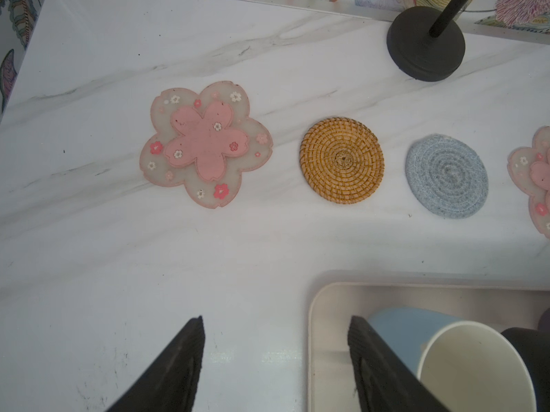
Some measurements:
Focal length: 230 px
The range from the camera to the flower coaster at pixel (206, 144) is 27.9 cm.
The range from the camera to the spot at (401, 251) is 27.4 cm.
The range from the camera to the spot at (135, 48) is 30.1 cm.
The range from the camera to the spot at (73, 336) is 23.2 cm.
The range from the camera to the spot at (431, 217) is 28.6 cm.
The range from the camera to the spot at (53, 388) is 22.2 cm.
